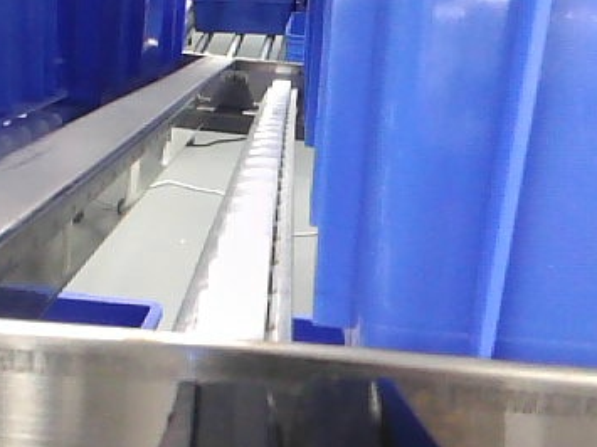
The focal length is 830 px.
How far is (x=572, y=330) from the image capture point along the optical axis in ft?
0.682

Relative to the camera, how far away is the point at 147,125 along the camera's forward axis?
1.847 feet

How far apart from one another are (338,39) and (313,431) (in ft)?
0.449

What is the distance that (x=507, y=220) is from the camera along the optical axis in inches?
7.58

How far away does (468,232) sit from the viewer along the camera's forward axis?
0.657 ft

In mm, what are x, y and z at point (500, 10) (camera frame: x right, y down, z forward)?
(44, -47, 183)

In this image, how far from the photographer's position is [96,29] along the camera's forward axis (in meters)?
0.655

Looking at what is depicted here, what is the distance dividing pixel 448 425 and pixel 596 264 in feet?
0.173

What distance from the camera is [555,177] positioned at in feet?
0.636

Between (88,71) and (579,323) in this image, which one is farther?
(88,71)

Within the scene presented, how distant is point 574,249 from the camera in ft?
0.657

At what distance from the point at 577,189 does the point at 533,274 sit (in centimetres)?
2.3

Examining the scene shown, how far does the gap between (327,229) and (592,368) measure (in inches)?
2.95

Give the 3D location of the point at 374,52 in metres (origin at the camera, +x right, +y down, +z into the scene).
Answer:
(0.019, -0.043, 0.207)

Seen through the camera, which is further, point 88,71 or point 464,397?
point 88,71

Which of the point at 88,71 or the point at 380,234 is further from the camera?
the point at 88,71

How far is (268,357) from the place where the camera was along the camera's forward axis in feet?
0.635
